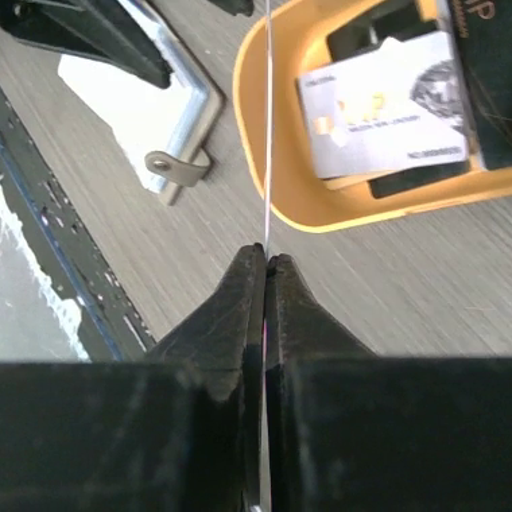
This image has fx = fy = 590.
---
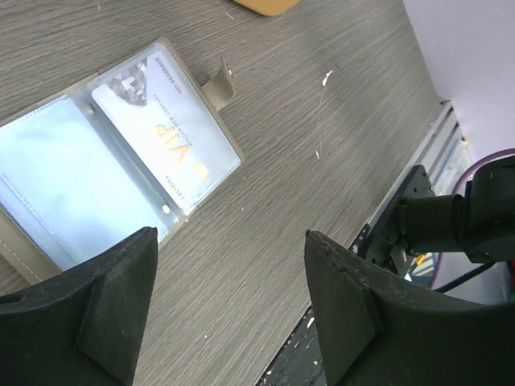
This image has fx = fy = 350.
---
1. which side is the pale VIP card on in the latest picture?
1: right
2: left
2: left
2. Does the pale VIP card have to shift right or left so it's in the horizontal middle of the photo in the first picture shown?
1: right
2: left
2: left
